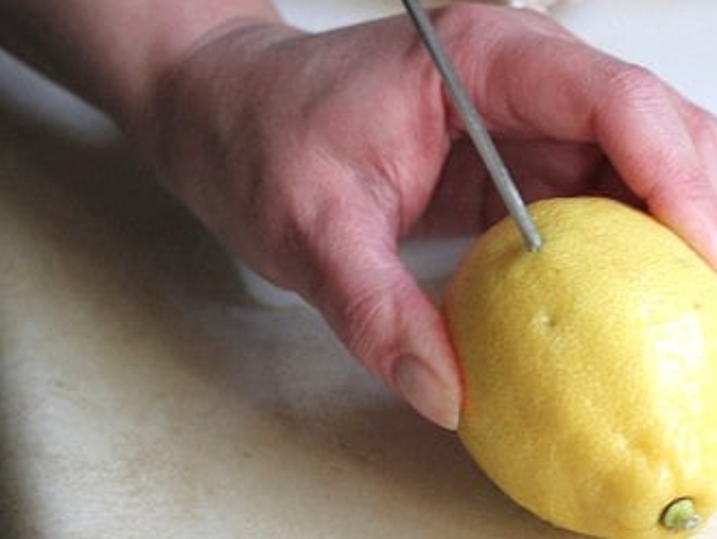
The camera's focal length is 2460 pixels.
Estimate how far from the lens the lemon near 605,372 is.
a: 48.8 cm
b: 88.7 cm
a: 48.8 cm
